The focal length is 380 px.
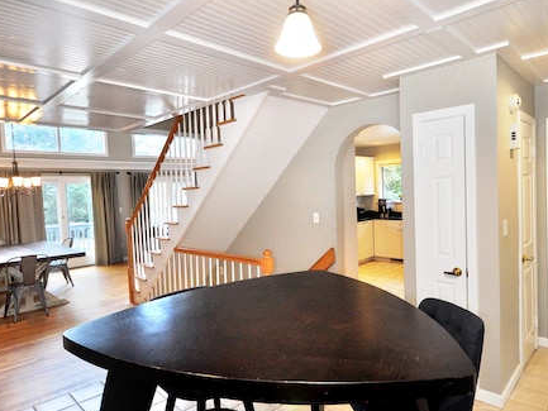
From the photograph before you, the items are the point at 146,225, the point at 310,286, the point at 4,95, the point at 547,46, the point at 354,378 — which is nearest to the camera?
the point at 354,378

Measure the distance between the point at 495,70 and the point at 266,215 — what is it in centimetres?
306

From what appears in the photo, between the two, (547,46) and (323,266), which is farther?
(323,266)

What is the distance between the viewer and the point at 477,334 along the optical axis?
1444 millimetres

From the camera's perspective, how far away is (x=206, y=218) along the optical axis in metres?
4.75

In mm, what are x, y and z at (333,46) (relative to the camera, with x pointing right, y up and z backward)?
(367, 963, -2364)

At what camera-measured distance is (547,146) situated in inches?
128

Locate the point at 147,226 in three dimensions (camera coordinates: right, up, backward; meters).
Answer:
(-1.66, -0.29, -5.20)

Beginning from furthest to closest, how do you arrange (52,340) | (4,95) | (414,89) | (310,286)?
(52,340) → (4,95) → (414,89) → (310,286)

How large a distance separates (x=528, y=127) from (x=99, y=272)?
7.82 metres

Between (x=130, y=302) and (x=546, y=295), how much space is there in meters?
5.03

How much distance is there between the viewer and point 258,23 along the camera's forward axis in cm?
207

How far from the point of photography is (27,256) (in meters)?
4.99

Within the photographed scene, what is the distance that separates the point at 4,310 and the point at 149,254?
210cm

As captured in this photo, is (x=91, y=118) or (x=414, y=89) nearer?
(x=414, y=89)

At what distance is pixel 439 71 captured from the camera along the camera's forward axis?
271 cm

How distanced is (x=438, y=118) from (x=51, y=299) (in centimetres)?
589

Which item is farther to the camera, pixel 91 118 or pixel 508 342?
pixel 91 118

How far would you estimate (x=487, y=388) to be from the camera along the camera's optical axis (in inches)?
100

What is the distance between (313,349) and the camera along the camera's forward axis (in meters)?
1.11

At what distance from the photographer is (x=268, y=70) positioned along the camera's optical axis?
9.21 feet

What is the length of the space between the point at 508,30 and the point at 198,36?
173 cm

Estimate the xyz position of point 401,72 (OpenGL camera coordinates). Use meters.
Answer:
(0.95, 0.98, -2.84)
